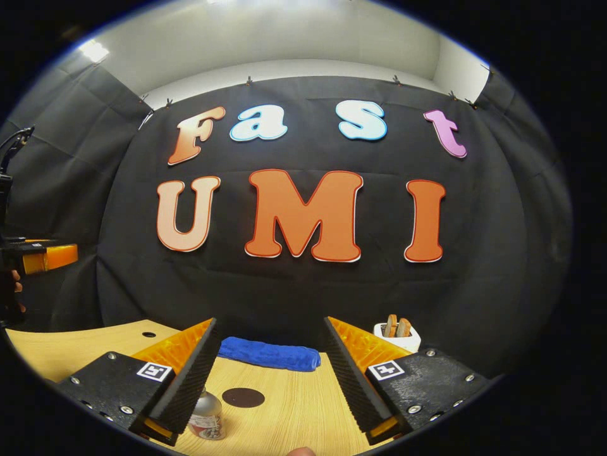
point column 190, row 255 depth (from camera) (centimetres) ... 54.0
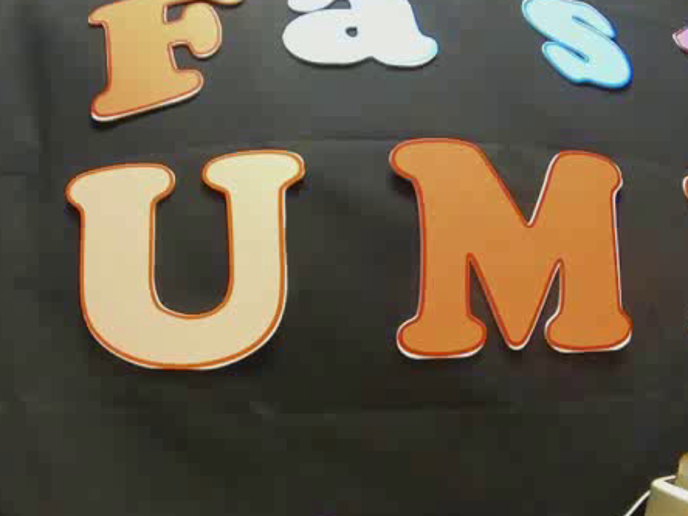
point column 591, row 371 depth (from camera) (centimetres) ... 56.1
